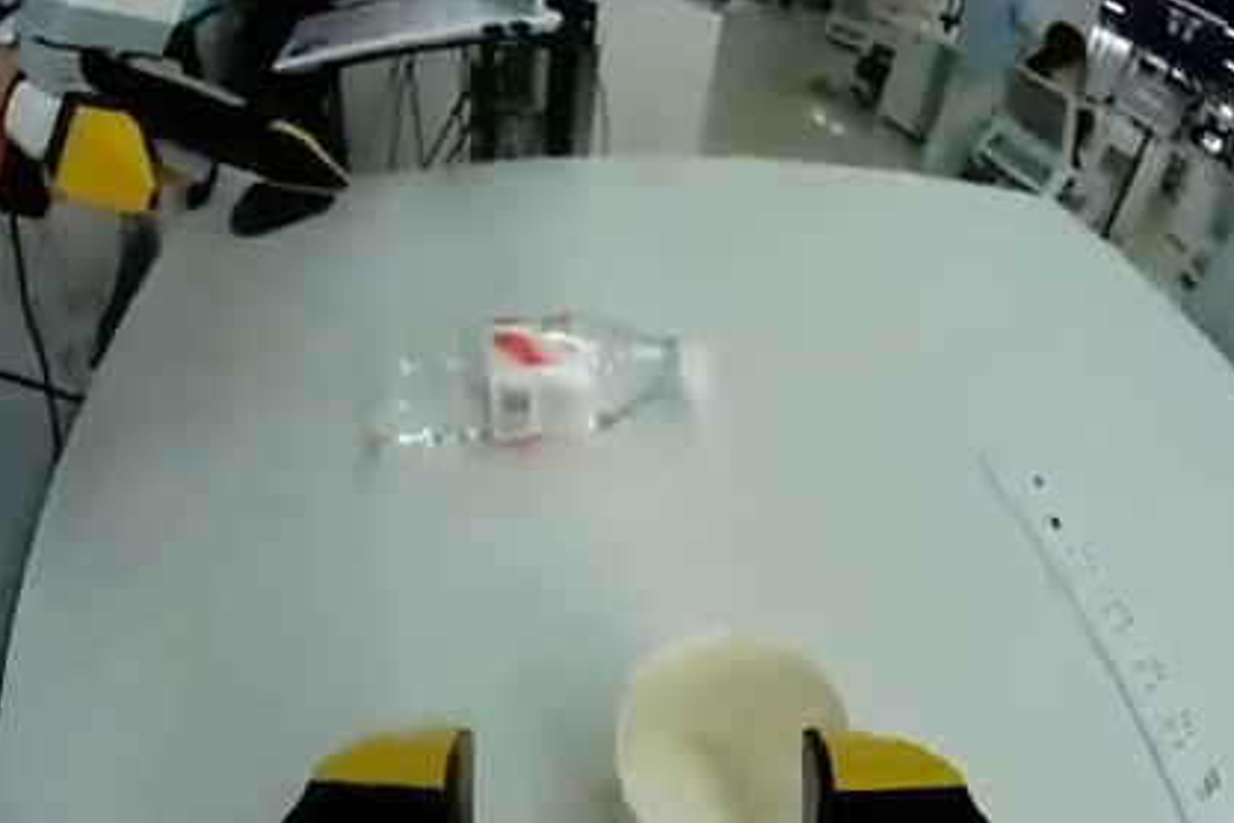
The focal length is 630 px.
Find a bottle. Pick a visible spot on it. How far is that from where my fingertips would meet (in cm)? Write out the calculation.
Where the fingertips would meet: pixel (675, 705), depth ≈ 12.8 cm
Bottle: pixel (566, 374), depth ≈ 29.1 cm
Ahead = object depth - fingertip depth = 29.1 - 12.8 = 16.3 cm
Right of the fingertips ≈ -3.8 cm
Down from the fingertips ≈ -9.0 cm
Total distance = √(ahead² + right² + down²) = √(16.3² + (-3.8)² + (-9.0)²) = 19.0 cm
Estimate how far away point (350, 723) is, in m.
0.213
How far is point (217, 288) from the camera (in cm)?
40.0
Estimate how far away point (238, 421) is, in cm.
31.2
